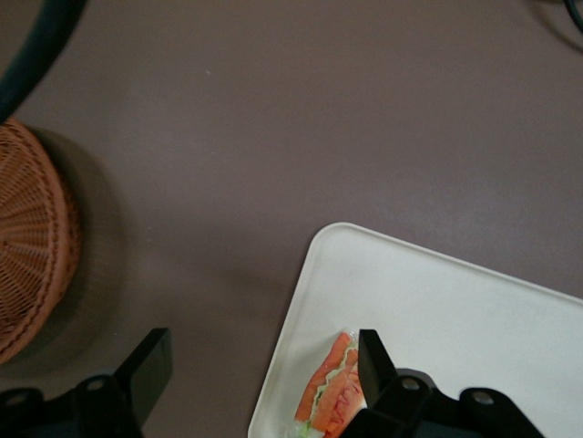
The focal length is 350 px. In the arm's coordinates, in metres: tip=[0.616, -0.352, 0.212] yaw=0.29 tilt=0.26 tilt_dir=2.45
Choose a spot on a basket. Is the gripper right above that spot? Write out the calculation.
Basket: pixel (28, 246)
Where the gripper would land: (310, 283)
Error right in the picture ≈ -0.316 m
Error up in the picture ≈ 0.041 m
Picture right, in the arm's axes = (cos(yaw), sin(yaw)) = (cos(0.29), sin(0.29)) = (0.958, 0.286)
Picture up, in the arm's axes = (-sin(yaw), cos(yaw)) = (-0.286, 0.958)
Move = error right × picture right + error up × picture up = -0.316 × (0.958, 0.286) + 0.041 × (-0.286, 0.958) = (-0.314, -0.051) m
Goal = tip + move = (0.616, -0.352) + (-0.314, -0.051) = (0.302, -0.403) m
Length of the move = √((-0.314)² + (-0.051)²) = 0.318 m
Lined up (within 0.02 m)? 0.318 ≥ 0.02, so no
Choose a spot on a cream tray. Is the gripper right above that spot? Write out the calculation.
Cream tray: pixel (456, 311)
Where the gripper would land: (310, 283)
Error right in the picture ≈ 0.144 m
Error up in the picture ≈ -0.028 m
Picture right, in the arm's axes = (cos(yaw), sin(yaw)) = (cos(0.29), sin(0.29)) = (0.958, 0.286)
Picture up, in the arm's axes = (-sin(yaw), cos(yaw)) = (-0.286, 0.958)
Move = error right × picture right + error up × picture up = 0.144 × (0.958, 0.286) + (-0.028) × (-0.286, 0.958) = (0.146, 0.014) m
Goal = tip + move = (0.616, -0.352) + (0.146, 0.014) = (0.762, -0.338) m
Length of the move = √(0.146² + 0.014²) = 0.147 m
Lined up (within 0.02 m)? 0.147 ≥ 0.02, so no
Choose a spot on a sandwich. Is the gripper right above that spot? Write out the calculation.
Sandwich: pixel (332, 394)
Where the gripper would land: (310, 283)
Error right in the picture ≈ 0.024 m
Error up in the picture ≈ -0.083 m
Picture right, in the arm's axes = (cos(yaw), sin(yaw)) = (cos(0.29), sin(0.29)) = (0.958, 0.286)
Picture up, in the arm's axes = (-sin(yaw), cos(yaw)) = (-0.286, 0.958)
Move = error right × picture right + error up × picture up = 0.024 × (0.958, 0.286) + (-0.083) × (-0.286, 0.958) = (0.047, -0.073) m
Goal = tip + move = (0.616, -0.352) + (0.047, -0.073) = (0.663, -0.425) m
Length of the move = √(0.047² + (-0.073)²) = 0.087 m
Lined up (within 0.02 m)? 0.087 ≥ 0.02, so no
